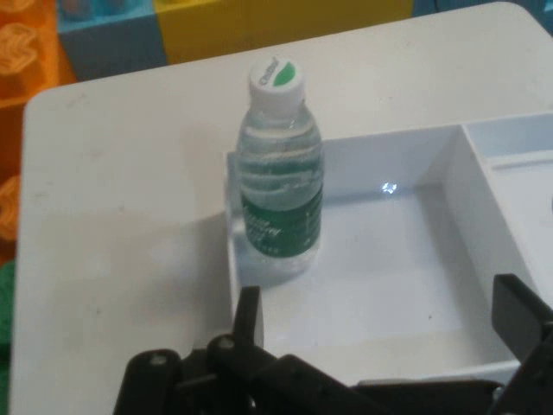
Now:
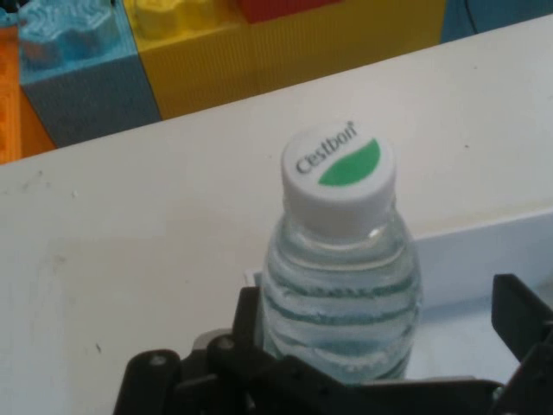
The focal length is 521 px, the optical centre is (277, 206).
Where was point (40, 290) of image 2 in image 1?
[83, 171]
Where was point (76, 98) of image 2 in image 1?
[102, 47]
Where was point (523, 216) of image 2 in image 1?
[393, 131]
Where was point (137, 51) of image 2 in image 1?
[154, 12]
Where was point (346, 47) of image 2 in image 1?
[329, 20]
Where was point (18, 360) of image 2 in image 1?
[69, 212]
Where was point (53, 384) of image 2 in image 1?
[92, 226]
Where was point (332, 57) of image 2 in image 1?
[317, 28]
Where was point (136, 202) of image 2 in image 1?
[150, 120]
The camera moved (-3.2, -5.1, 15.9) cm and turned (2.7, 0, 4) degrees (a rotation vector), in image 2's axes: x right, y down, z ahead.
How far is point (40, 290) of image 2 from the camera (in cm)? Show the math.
Same point in image 1: (83, 171)
Lens distortion: small
Without the rotation = (83, 171) rotated by (-2.7, 0, -4) degrees = (82, 209)
Shift in y = 209 − 290 = -81 px
Pixels from centre = 209 − 206 = 3 px
Depth = (focal length × move down − pixels from centre × move ahead) / shift = (521 × (-5.1) − 3 × 15.9) / (-81) = (-2657.1 − 47.7) / (-81) = -2704.8 / (-81) = 33.4 cm
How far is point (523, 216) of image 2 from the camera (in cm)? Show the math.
Same point in image 1: (393, 131)
Lens distortion: small
Without the rotation = (393, 131) rotated by (-2.7, 0, -4) degrees = (388, 148)
Shift in x = 388 − 523 = -135 px
Pixels from centre = 388 − 277 = 111 px
Depth = (focal length × move right − pixels from centre × move ahead) / shift = (521 × (-3.2) − 111 × 15.9) / (-135) = (-1667.2 − 1764.9) / (-135) = -3432.1 / (-135) = 25.4 cm
